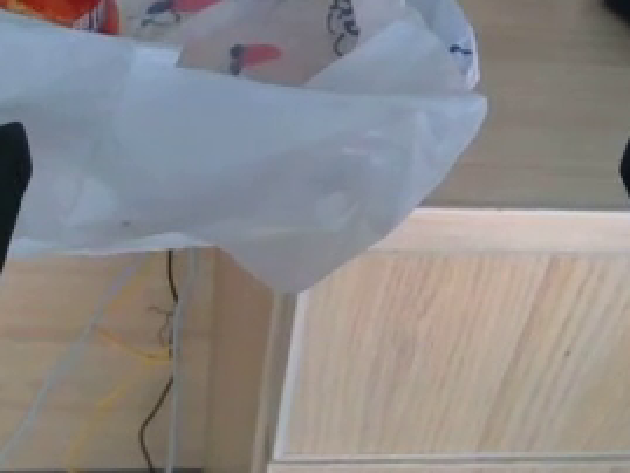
camera-to-point at (162,420) distance = 1049 millimeters
the point at (10,305) camera range = 895 millimeters
closer: the point at (432,448) or the point at (396,289) = the point at (396,289)
the point at (10,305)–the point at (317,300) distance = 708 millimeters
lens-to-point at (317,300) distance = 287 millimeters
Euclidean distance the point at (511,357) to the point at (307,382) = 82 millimeters
